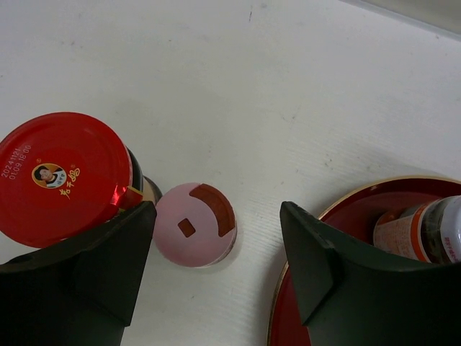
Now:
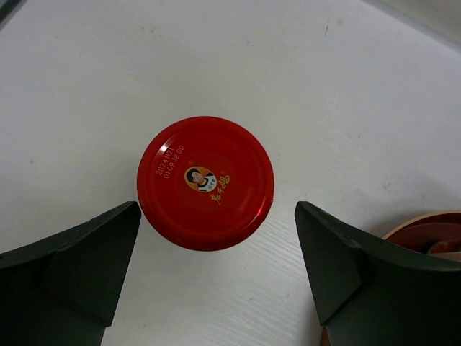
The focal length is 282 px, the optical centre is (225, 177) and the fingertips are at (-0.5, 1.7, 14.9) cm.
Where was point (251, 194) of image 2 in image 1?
[102, 184]
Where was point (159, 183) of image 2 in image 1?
[5, 186]
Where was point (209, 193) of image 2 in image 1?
[58, 188]
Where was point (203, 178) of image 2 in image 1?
[51, 174]
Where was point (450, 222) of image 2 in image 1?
[396, 190]
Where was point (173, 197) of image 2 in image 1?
[20, 197]
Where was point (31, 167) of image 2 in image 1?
out of view
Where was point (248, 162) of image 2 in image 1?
[100, 151]
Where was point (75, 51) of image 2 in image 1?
out of view
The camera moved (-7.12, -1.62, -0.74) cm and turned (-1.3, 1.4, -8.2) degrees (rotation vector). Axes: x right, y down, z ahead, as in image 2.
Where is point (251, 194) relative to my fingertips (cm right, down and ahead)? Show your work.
Same point in image 1: (102, 184)
Lens distortion: small
With the camera's turn undone = (102, 184) rotated by (1.3, -1.4, 8.2) degrees = (94, 159)
Shift in x = 94 − 251 = -157 px
Pixels from centre = 94 − 225 = -131 px
Depth = (focal length × move right − pixels from centre × move ahead) ÷ shift = (282 × (-7.12) − (-131) × (-0.74)) ÷ (-157) = (-2007.84 − 96.94) ÷ (-157) = -2104.78 ÷ (-157) = 13.4 cm
Right of the camera = (x − centre x) × depth ÷ focal length = (251 − 225) × 13.4 ÷ 282 = 1.2 cm
Down from the camera = (y − centre y) × depth ÷ focal length = (194 − 177) × 13.4 ÷ 282 = 0.8 cm
From the fingertips = (right, down, depth) − fingertips = (1.2, 0.8, 13.4) − (-0.5, 1.7, 14.9) = (1.7, -0.9, -1.5) cm
Between the fingers? maybe
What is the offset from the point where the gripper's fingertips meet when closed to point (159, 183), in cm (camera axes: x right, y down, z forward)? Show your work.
Same point in image 1: (5, 186)
Lens distortion: small
With the camera's turn undone = (5, 186) rotated by (1.3, -1.4, 8.2) degrees = (-5, 147)
Shift in x = -5 − 159 = -164 px
Pixels from centre = -5 − 225 = -230 px
Depth = (focal length × move right − pixels from centre × move ahead) ÷ shift = (282 × (-7.12) − (-230) × (-0.74)) ÷ (-164) = (-2007.84 − 170.2) ÷ (-164) = -2178.04 ÷ (-164) = 13.3 cm
Right of the camera = (x − centre x) × depth ÷ focal length = (159 − 225) × 13.3 ÷ 282 = -3.1 cm
Down from the camera = (y − centre y) × depth ÷ focal length = (183 − 177) × 13.3 ÷ 282 = 0.3 cm
From the fingertips = (right, down, depth) − fingertips = (-3.1, 0.3, 13.3) − (-0.5, 1.7, 14.9) = (-2.6, -1.4, -1.6) cm
Between the fingers? no
